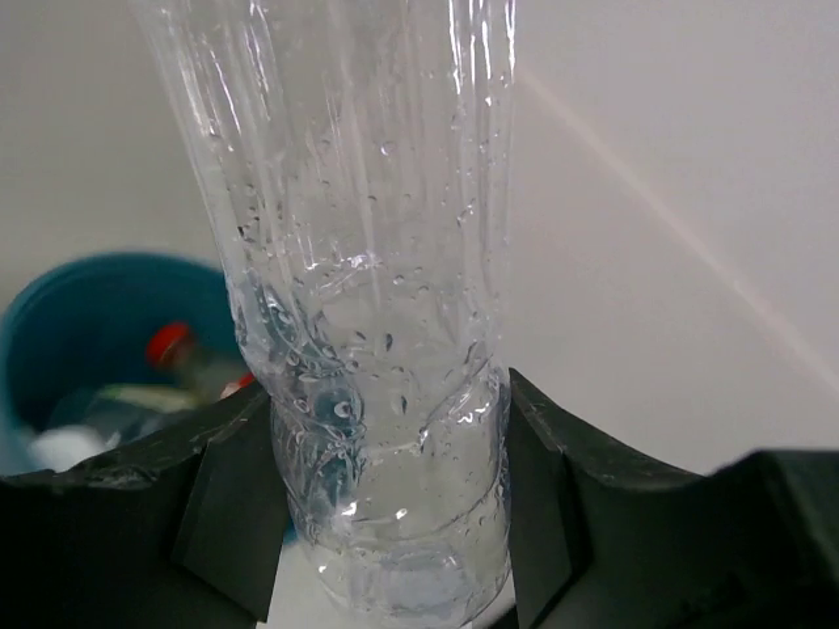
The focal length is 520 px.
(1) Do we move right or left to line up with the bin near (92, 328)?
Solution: The answer is left.
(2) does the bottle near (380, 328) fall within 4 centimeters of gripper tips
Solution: Yes.
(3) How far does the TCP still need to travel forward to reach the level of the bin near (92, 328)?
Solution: 160 millimeters or so.
